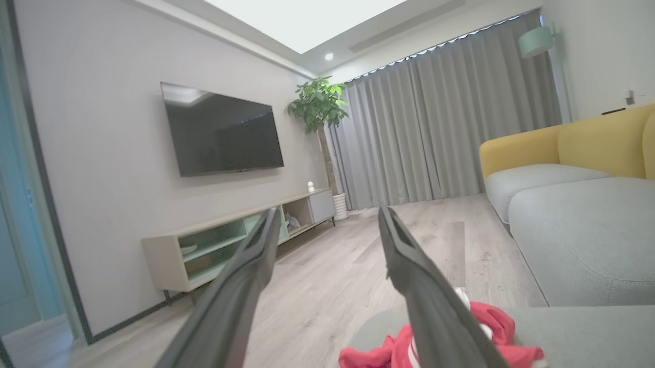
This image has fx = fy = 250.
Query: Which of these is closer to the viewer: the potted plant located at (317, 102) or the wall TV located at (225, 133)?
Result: the wall TV
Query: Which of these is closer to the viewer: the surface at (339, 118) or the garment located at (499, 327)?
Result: the garment located at (499, 327)
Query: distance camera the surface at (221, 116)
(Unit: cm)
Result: 222.4 centimetres
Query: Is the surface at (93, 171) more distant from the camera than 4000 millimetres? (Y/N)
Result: N
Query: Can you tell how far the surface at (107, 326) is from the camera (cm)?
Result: 144.3 centimetres
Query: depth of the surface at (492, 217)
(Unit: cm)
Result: 212.2 centimetres
